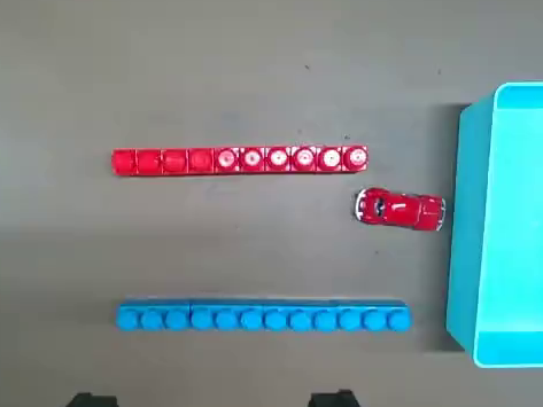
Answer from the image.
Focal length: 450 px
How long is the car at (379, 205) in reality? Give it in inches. 4.4 inches
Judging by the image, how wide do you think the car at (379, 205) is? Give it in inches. 1.5 inches
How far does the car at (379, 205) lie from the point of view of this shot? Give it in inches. 22.3 inches
